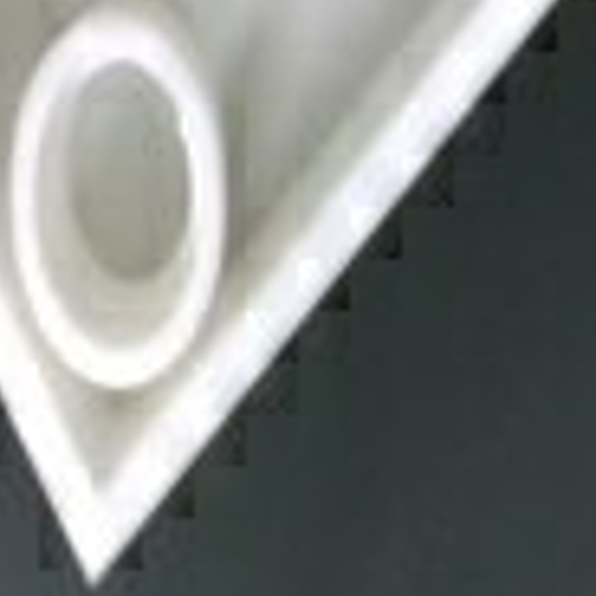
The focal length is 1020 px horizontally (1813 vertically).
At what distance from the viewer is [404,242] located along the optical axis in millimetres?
188

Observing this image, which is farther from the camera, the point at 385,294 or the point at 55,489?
the point at 385,294

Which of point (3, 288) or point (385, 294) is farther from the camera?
point (385, 294)

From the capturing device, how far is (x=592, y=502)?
7.76 inches

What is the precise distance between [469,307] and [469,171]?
0.047 feet

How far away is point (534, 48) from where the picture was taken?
0.607 feet

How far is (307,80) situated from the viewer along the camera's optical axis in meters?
0.182

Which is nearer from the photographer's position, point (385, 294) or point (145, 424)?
point (145, 424)

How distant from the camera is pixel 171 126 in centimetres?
18.1

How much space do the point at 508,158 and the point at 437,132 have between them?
39mm

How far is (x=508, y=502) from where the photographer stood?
19.6 cm

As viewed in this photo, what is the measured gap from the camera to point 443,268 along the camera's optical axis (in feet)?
0.620

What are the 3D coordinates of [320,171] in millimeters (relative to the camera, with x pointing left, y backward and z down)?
(-4, -170, -12)

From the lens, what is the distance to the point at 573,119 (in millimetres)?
187

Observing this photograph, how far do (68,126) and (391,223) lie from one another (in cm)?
5.9

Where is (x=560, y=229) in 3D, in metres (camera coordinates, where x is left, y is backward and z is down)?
(-0.048, -0.190, -0.007)

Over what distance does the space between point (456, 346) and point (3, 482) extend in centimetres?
8.5

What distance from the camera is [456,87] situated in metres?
0.151

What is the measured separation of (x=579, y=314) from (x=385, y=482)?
0.040m

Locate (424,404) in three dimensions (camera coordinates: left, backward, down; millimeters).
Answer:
(-24, -192, 11)

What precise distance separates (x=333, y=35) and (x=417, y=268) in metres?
0.029
